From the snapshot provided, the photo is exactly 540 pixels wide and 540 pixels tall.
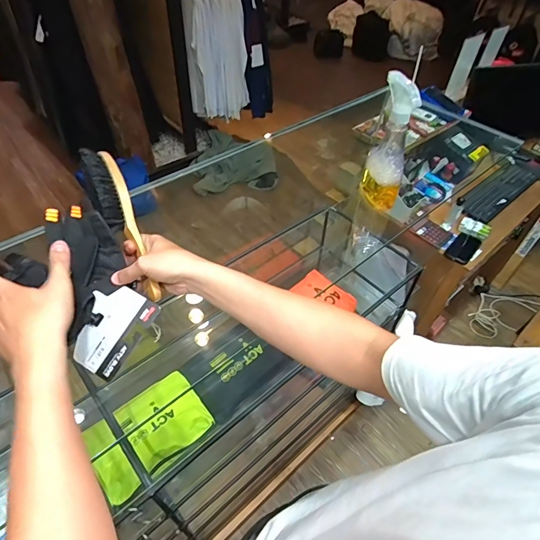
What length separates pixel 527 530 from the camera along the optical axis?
7.68 inches

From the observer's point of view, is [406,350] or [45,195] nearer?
[406,350]

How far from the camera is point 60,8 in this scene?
72.46 inches

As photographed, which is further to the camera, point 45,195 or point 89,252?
point 45,195

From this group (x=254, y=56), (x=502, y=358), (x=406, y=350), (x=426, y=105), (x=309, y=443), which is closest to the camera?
(x=502, y=358)

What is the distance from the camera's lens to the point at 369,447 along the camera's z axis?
4.966ft

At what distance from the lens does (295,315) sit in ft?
1.524

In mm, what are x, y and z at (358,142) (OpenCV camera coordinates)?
(292, -421, 1237)

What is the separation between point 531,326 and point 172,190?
210.0 centimetres

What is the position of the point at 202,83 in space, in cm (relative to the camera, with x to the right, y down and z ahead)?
(-43.1, -118.8, 239.0)

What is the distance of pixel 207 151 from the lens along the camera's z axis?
2758mm

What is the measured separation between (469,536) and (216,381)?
2.963 ft

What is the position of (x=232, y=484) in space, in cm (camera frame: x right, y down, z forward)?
(-13.2, 76.3, 133.6)

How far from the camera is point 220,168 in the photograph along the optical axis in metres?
2.675

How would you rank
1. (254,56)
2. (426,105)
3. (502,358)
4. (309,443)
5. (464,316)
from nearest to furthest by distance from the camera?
(502,358), (426,105), (309,443), (464,316), (254,56)

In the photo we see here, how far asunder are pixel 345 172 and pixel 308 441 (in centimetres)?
99.8

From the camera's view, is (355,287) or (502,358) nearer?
(502,358)

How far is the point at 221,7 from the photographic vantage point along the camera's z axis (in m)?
2.112

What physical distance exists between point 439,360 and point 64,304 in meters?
0.388

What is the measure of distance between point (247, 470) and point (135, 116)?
200.5 cm

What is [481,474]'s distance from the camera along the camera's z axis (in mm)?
242

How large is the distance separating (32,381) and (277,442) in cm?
121.9

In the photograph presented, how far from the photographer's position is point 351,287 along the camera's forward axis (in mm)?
1499
